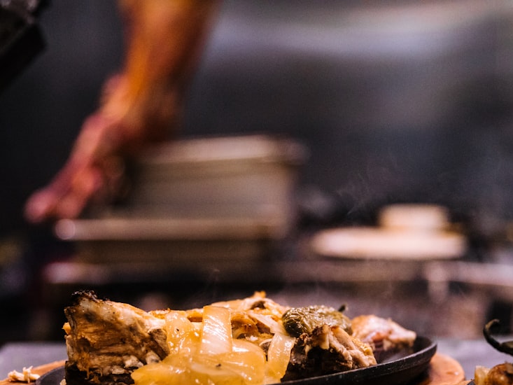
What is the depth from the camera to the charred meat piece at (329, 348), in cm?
96.9
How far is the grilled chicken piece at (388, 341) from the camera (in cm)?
109.3
